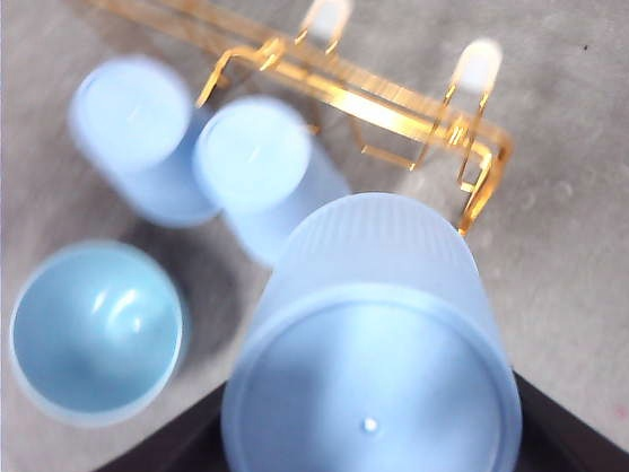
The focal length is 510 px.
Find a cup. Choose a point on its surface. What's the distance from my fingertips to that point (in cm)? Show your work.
Where the fingertips would meet: pixel (374, 391), depth ~ 12.3 cm
Cup: pixel (373, 418), depth ~ 9.3 cm
Forward = object depth - fingertip depth = 9.3 - 12.3 = -3.0 cm
Right of the fingertips ~ 0.0 cm
Down from the fingertips ~ -0.2 cm
Straight-line distance = sqrt(forward**2 + right**2 + down**2) = sqrt((-3.0)**2 + 0.0**2 + (-0.2)**2) = 3.0 cm
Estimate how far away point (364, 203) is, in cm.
12.2
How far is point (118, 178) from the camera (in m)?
0.282
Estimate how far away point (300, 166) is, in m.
0.247
